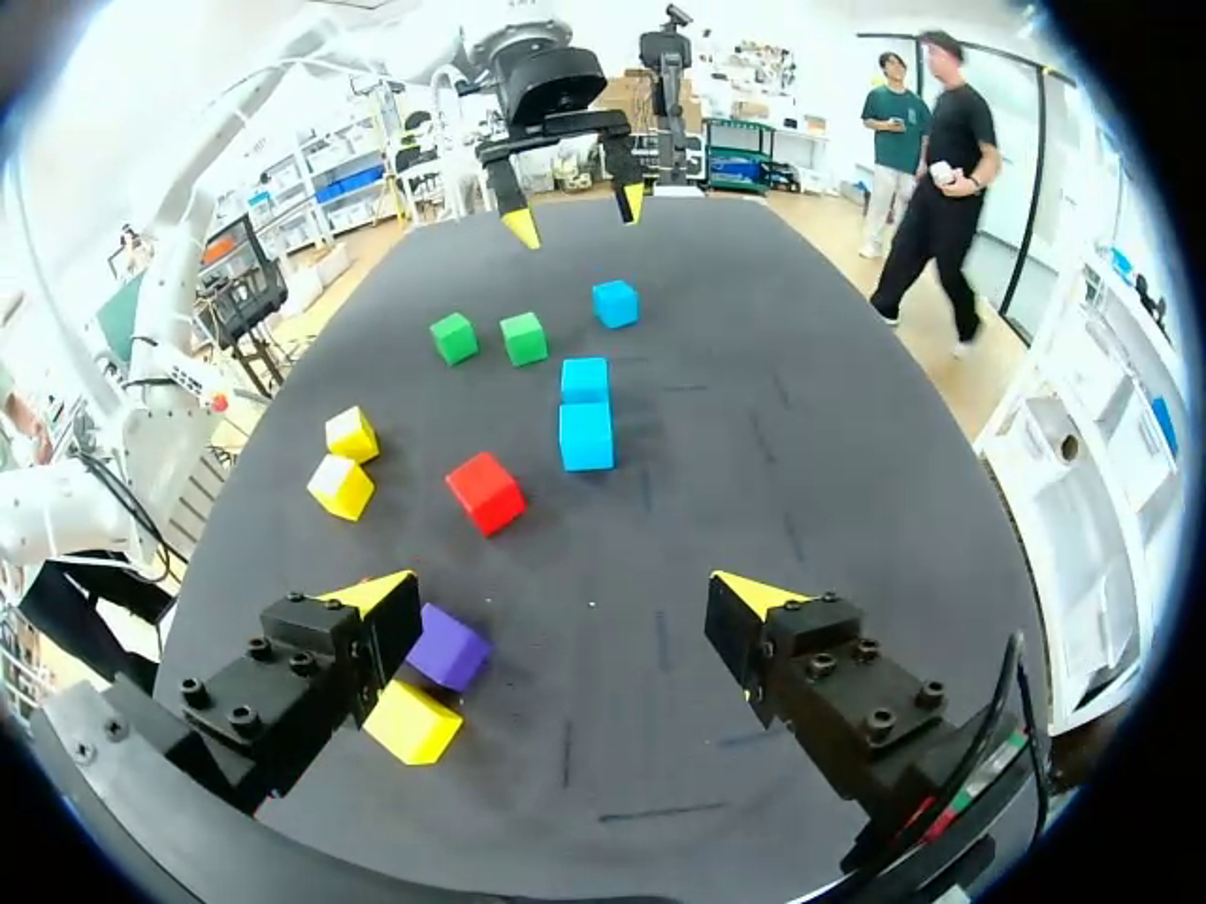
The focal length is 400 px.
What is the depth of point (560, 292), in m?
0.401
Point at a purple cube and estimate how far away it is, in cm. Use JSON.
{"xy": [449, 650], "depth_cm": 15.1}
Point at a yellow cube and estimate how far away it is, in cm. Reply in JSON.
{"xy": [342, 484], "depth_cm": 22.0}
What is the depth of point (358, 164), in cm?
305.0
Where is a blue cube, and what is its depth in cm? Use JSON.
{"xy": [588, 447], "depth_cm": 23.1}
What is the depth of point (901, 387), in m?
0.263
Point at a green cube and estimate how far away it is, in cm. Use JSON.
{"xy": [521, 330], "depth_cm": 30.8}
